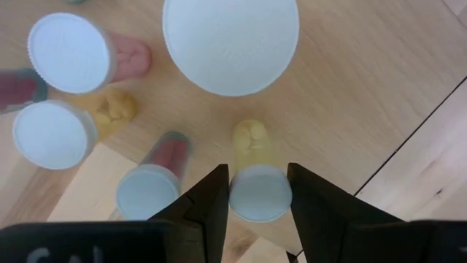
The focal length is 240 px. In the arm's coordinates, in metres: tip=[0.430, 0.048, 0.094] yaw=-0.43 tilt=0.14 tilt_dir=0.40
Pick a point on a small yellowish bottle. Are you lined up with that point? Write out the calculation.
Small yellowish bottle: pixel (251, 142)
Going straight down, the gripper lands at: (257, 175)
Offset right in the image ~ -0.001 m
Offset up in the image ~ 0.011 m
Image right, in the arm's axes = (cos(yaw), sin(yaw)) = (cos(-0.43), sin(-0.43)) = (0.909, -0.417)
Image up, in the arm's axes = (-sin(yaw), cos(yaw)) = (0.417, 0.909)
Move = offset right * image right + offset up * image up = -0.001 * (0.909, -0.417) + 0.011 * (0.417, 0.909) = (0.004, 0.010) m
Target = tip + move = (0.430, 0.048) + (0.004, 0.010) = (0.434, 0.058) m
Distance to move = sqrt(0.004**2 + 0.010**2) = 0.011 m
Lined up (within 0.02 m)? 0.011 < 0.02, so yes
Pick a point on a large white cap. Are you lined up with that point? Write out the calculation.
Large white cap: pixel (230, 40)
Going straight down, the gripper lands at: (257, 175)
Offset right in the image ~ -0.013 m
Offset up in the image ~ 0.055 m
Image right, in the arm's axes = (cos(yaw), sin(yaw)) = (cos(-0.43), sin(-0.43)) = (0.909, -0.417)
Image up, in the arm's axes = (-sin(yaw), cos(yaw)) = (0.417, 0.909)
Move = offset right * image right + offset up * image up = -0.013 * (0.909, -0.417) + 0.055 * (0.417, 0.909) = (0.011, 0.055) m
Target = tip + move = (0.430, 0.048) + (0.011, 0.055) = (0.441, 0.103) m
Distance to move = sqrt(0.011**2 + 0.055**2) = 0.056 m
Lined up (within 0.02 m)? 0.056 >= 0.02, so no
